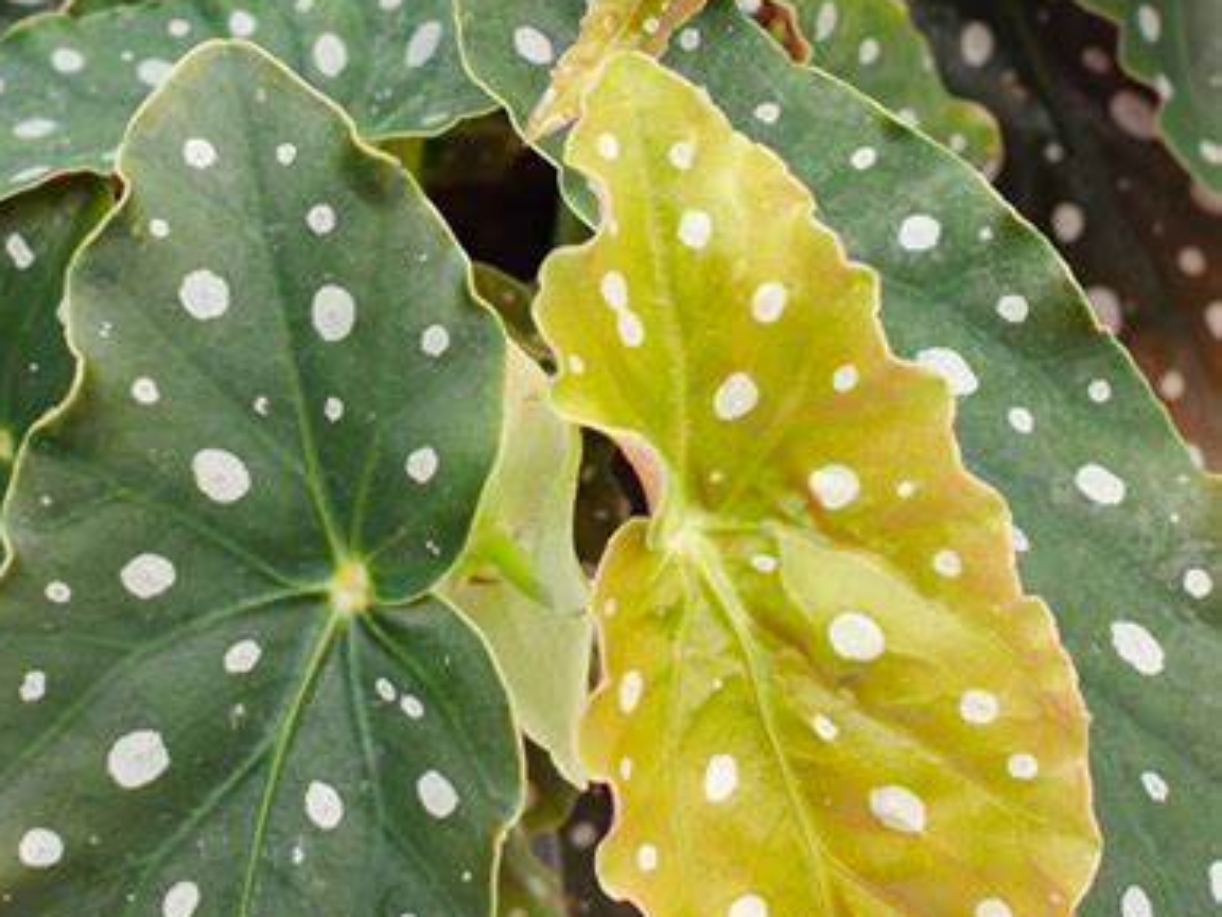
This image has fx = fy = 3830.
Estimate the real-world distance between the spot at [1159, 552] and the yellow-green leaf seen at [533, 568]. Answer in cm. Use a full sentence.
The estimated distance from the yellow-green leaf seen at [533, 568] to the spot at [1159, 552] is 7.8 cm.
So how far away from us is the yellow-green leaf seen at [533, 568] in this picture in cm? Use a full sentence.
Looking through the camera, the yellow-green leaf seen at [533, 568] is about 48.3 cm away.
Can you tell how far the spot at [1159, 552] is from the camera in cm? Use a full sentence.
By my estimate, the spot at [1159, 552] is 47.7 cm from the camera.
So how far away from us is the spot at [959, 842] in this picture in cm? Use a full sentence.
The distance from the camera to the spot at [959, 842] is 42.9 cm.
What depth would a depth sensor at the camera report for the spot at [428, 55] in cm? Use a full sentence.
The photo places the spot at [428, 55] at a depth of 52.2 cm.
